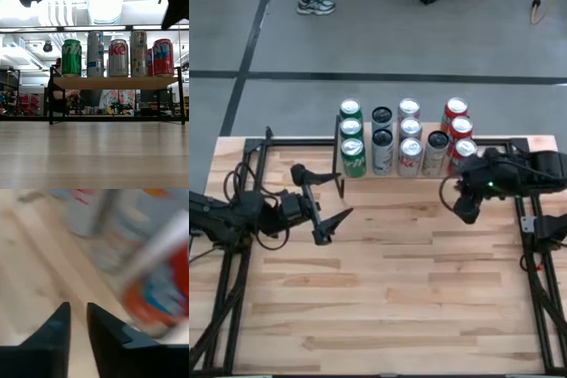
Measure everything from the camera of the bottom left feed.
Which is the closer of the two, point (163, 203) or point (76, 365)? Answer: point (163, 203)
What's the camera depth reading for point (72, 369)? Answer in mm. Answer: roughly 330mm
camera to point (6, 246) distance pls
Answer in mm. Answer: roughly 372mm
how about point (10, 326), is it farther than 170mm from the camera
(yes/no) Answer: yes
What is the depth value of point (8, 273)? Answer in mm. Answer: roughly 355mm
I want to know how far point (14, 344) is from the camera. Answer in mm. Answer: roughly 318mm
